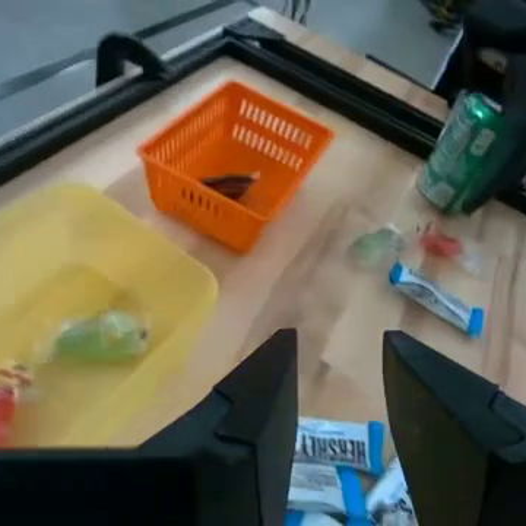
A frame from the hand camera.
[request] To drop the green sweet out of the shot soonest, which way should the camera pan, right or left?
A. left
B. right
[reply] B.
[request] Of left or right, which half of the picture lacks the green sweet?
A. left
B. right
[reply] B.
